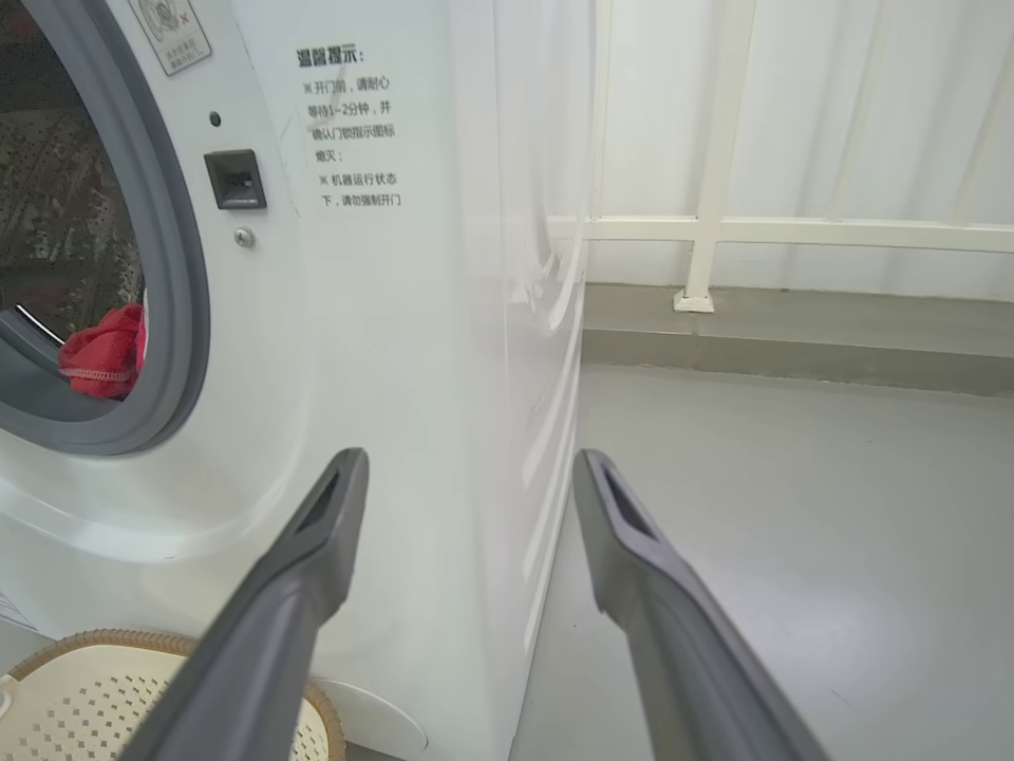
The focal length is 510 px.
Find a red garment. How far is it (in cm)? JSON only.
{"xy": [104, 350], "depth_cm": 37.0}
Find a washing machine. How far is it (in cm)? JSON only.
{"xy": [287, 170], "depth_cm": 16.5}
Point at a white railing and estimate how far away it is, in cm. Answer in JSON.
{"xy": [710, 228], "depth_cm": 90.4}
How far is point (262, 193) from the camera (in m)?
0.194
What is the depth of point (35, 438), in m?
0.344
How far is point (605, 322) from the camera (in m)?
0.970
